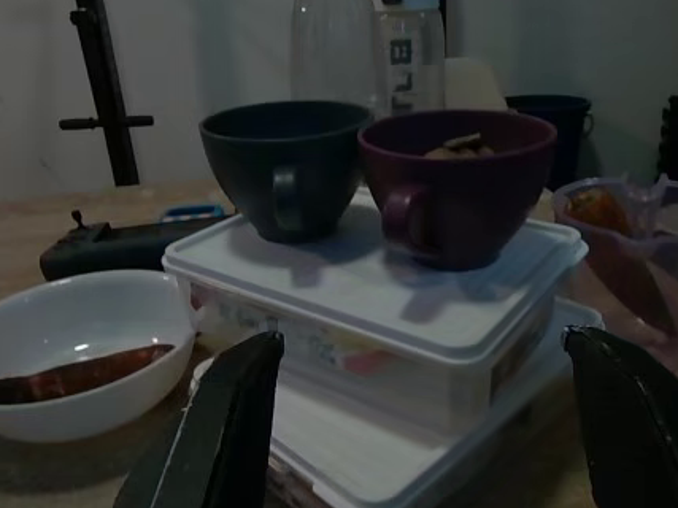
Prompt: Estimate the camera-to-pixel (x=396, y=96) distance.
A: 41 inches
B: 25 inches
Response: B

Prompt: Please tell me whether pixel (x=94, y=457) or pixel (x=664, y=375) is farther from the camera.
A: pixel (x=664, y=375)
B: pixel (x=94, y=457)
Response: B

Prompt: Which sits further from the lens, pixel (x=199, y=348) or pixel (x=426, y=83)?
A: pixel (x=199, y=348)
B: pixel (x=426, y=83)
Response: B

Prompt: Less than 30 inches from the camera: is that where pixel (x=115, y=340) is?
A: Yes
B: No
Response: A

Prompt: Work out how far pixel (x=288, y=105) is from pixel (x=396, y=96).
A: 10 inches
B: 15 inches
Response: A

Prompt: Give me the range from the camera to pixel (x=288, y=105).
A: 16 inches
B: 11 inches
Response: A

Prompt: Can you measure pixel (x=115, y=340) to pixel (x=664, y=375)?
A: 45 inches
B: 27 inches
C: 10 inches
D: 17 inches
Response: D

